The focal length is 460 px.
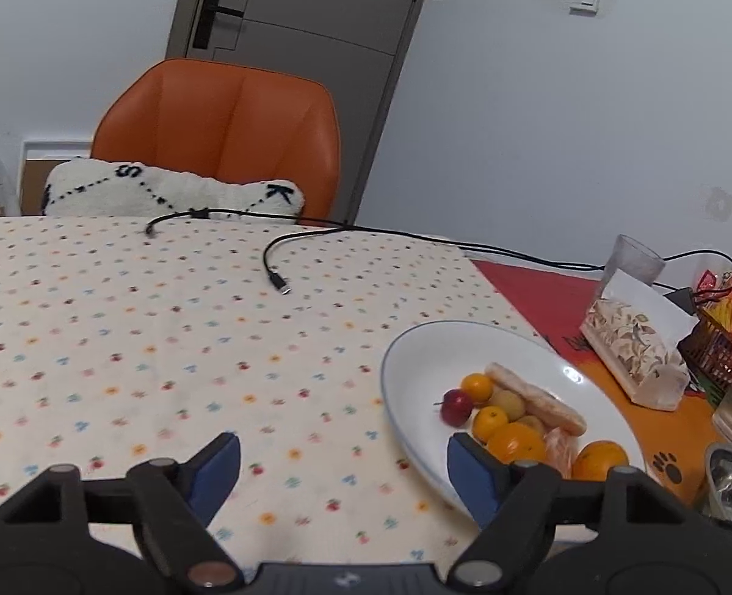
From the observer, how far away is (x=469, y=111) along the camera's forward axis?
131.3 cm

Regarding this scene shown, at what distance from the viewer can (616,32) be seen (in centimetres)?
82.0

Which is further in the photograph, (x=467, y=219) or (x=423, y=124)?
(x=423, y=124)

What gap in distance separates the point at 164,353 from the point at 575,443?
303 millimetres

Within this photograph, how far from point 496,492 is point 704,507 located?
0.993 feet

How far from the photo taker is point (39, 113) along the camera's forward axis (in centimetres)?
119.2

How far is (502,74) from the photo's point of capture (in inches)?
46.30

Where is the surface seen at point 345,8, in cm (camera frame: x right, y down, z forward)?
(-6.3, -107.8, 144.5)

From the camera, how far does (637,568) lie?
52mm

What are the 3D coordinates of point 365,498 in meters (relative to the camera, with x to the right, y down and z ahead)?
(0.000, 0.110, 0.233)

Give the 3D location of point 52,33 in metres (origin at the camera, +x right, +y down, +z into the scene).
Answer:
(-1.032, -0.925, 1.064)

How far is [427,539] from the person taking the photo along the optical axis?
218 mm

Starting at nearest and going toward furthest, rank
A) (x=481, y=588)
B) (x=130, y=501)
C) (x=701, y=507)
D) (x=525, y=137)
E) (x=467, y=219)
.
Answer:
(x=481, y=588)
(x=130, y=501)
(x=701, y=507)
(x=525, y=137)
(x=467, y=219)

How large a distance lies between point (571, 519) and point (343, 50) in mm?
1755

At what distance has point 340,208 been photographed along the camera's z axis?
6.267 feet

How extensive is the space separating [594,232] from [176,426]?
0.961m

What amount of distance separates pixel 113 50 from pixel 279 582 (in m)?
1.685

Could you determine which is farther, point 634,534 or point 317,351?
point 317,351

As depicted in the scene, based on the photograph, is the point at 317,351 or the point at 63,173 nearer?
the point at 317,351

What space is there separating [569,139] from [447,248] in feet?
2.059

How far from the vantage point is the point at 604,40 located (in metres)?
0.856

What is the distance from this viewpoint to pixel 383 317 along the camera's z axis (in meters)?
0.409

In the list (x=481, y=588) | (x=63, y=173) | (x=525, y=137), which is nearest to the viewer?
(x=481, y=588)
